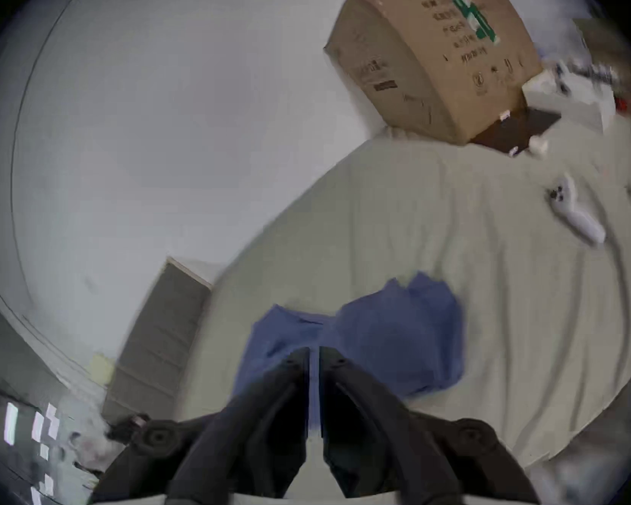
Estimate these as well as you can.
Input: From where this photo was taken, how far away is pixel (282, 224), in mm? Format: JSON
Output: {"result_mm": 1170}
Input: Compute the depth of pixel (336, 145) in camera coordinates. I need it in mm. Format: JSON
Output: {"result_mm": 989}
Input: please estimate depth for pixel (237, 254)
I need it in mm. Format: JSON
Output: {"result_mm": 1311}
Input: For this photo, is pixel (194, 392) or pixel (484, 267) closer to the camera? Format: JSON
Output: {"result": "pixel (484, 267)"}
Input: What's the depth of pixel (184, 255) in this frame, in mm? Format: JSON
Output: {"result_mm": 1282}
Input: i need the depth for pixel (182, 267)
I need it in mm. Format: JSON
Output: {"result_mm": 1332}
